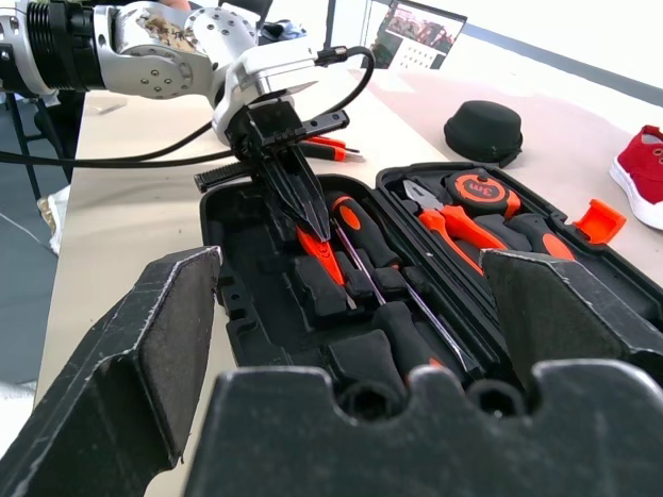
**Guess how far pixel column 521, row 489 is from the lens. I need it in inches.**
Depth: 1.5 in.

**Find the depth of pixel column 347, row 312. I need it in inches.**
It's roughly 10.0 in from the lens.

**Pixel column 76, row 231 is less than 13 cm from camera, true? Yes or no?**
no

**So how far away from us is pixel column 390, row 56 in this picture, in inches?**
Depth: 42.4 in.

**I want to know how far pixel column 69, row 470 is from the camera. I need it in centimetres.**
It's roughly 5.3 cm from the lens.

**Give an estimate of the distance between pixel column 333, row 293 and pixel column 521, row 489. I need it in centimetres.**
Roughly 22.0 cm in a straight line.

